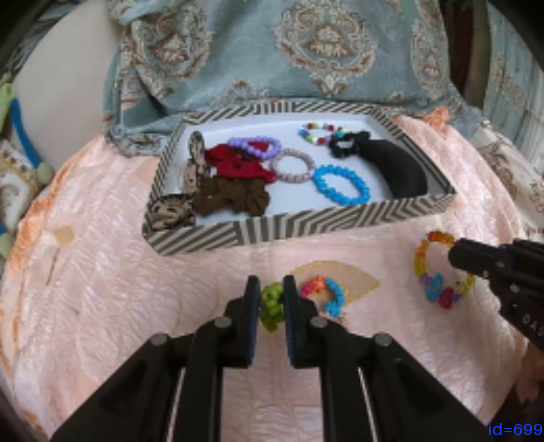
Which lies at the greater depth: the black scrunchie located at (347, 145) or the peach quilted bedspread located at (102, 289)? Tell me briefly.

Looks like the black scrunchie.

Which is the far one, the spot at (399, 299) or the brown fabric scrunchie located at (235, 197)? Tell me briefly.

It would be the brown fabric scrunchie located at (235, 197).

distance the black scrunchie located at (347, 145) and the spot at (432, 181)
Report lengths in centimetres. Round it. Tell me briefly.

Straight line: 13 cm.

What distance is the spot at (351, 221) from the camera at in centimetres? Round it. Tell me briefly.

17 cm, roughly.

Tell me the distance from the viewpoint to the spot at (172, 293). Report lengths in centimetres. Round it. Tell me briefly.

Roughly 15 cm from the viewpoint.

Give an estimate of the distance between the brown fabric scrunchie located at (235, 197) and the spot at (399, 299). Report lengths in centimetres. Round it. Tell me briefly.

Best guess: 17 cm.

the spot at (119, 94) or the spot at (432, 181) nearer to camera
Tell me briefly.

The spot at (432, 181) is nearer the lens.

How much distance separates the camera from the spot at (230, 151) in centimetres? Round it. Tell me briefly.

23 cm or so.

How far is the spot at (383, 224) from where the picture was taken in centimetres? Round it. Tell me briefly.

It's 19 cm away.

